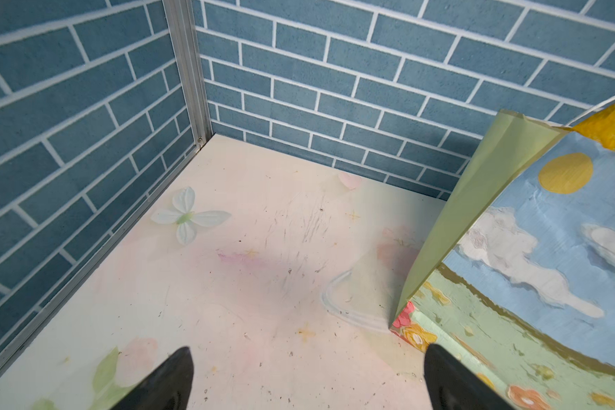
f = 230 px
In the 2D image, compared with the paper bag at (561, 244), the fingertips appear lower.
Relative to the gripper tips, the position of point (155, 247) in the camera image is higher.
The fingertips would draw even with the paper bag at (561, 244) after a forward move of 9 cm.
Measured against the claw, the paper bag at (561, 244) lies right.
